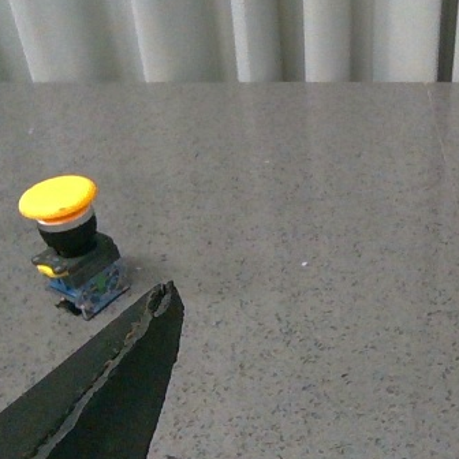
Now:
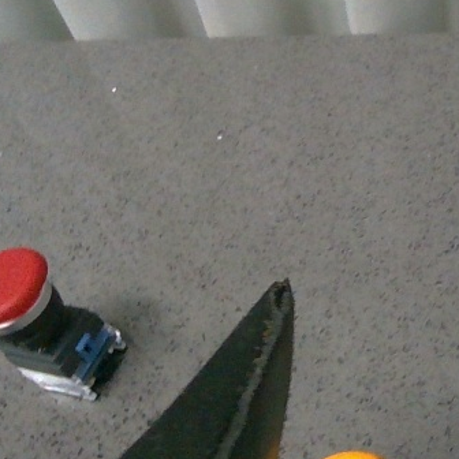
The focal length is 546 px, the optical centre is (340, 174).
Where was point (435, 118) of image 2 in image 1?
[188, 119]
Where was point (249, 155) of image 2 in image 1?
[51, 138]
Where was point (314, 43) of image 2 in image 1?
[115, 84]
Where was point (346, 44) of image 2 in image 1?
[138, 85]
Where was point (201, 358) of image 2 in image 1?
out of view
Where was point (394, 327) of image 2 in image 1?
[131, 206]
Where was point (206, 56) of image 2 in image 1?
[28, 90]
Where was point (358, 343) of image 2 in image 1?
[106, 214]
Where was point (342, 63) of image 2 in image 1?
[132, 94]
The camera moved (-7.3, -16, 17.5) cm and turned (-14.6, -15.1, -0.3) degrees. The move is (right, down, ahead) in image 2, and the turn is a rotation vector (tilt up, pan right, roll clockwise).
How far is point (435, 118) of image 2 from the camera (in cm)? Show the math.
Match in image 1: (188, 119)
Lens distortion: small
With the camera's turn undone = (188, 119) rotated by (14.6, 15.1, 0.3) degrees = (333, -25)
Disparity in y = -25 - 118 = -143 px
Pixels from centre = -25 - 174 = -199 px
Depth = (focal length · move down - pixels from centre · move ahead) / disparity = (546 · (-16) - (-199) · 17.5) / (-143) = (-8736 - (-3482.5)) / (-143) = -5253.5 / (-143) = 36.7 cm
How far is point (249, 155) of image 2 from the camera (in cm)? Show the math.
Match in image 1: (51, 138)
Lens distortion: small
With the camera's turn undone = (51, 138) rotated by (14.6, 15.1, 0.3) degrees = (208, 2)
Disparity in y = 2 - 155 = -153 px
Pixels from centre = 2 - 174 = -172 px
Depth = (focal length · move down - pixels from centre · move ahead) / disparity = (546 · (-16) - (-172) · 17.5) / (-153) = (-8736 - (-3010)) / (-153) = -5726 / (-153) = 37.4 cm
